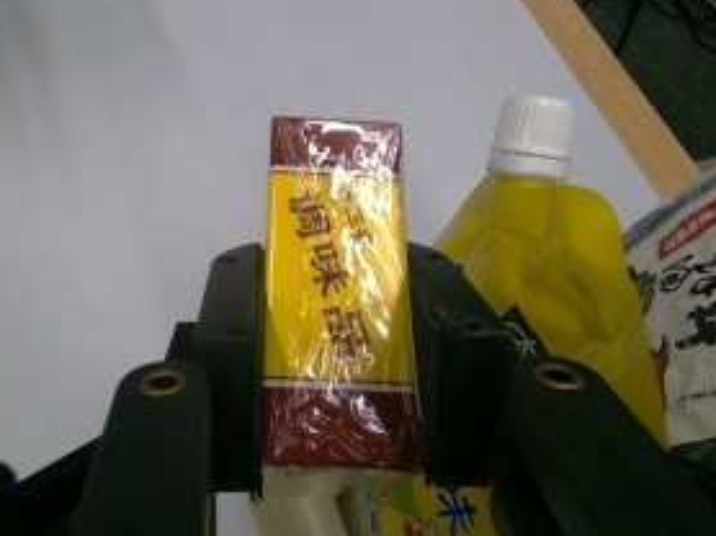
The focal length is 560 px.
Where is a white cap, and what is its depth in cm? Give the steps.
Location: (534, 137)
Edge pixels: (526, 177), (537, 98)
Span in the image = sqrt((537 - 526)**2 + (177 - 98)**2) = 80 px
Real span ~ 2.1 cm
Distance = focal length * real span / span in the image = 560 * 2.1 / 80 = 14.7 cm
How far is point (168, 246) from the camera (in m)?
0.332
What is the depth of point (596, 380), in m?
0.068
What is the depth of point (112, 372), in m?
0.298
